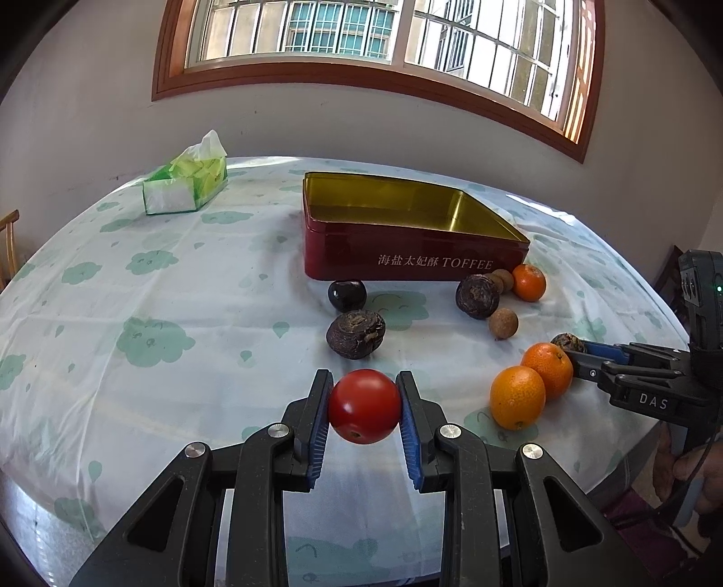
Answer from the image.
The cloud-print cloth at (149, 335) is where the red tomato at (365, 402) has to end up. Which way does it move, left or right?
Left
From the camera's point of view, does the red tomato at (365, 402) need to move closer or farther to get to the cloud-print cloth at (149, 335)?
Farther
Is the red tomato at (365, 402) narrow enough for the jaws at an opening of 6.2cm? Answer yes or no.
Yes
